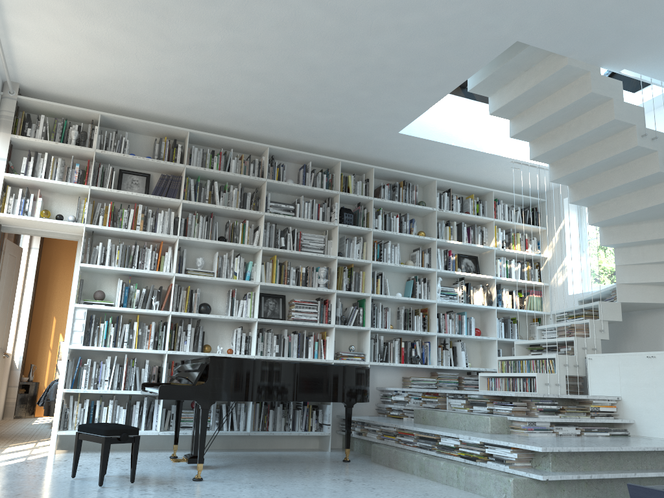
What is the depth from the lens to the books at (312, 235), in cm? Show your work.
Edge pixels: (301, 234), (325, 235)
Actual size across the view: about 26.7 cm
Apparent size = sqrt((325 - 301)^2 + (235 - 234)^2) = 24 px
Focal length: about 570 px
Distance from the camera = focal length * actual size / apparent size = 570 * 26.7 / 24 = 634.1 cm
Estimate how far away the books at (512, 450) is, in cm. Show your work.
Edge pixels: (485, 450), (533, 453)
Actual size across the view: about 31.4 cm
Apparent size = sqrt((533 - 485)^2 + (453 - 450)^2) = 48 px
Distance from the camera = focal length * actual size / apparent size = 570 * 31.4 / 48 = 372.9 cm
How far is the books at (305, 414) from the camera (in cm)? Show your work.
Edge pixels: (305, 402), (305, 431)
Actual size across the view: about 30.1 cm
Apparent size = 431 - 402 = 29 px
Distance from the camera = focal length * actual size / apparent size = 570 * 30.1 / 29 = 591.6 cm
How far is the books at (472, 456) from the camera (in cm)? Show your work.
Edge pixels: (458, 456), (487, 456)
Actual size across the view: about 20.2 cm
Apparent size = 487 - 458 = 29 px
Distance from the camera = focal length * actual size / apparent size = 570 * 20.2 / 29 = 397.0 cm
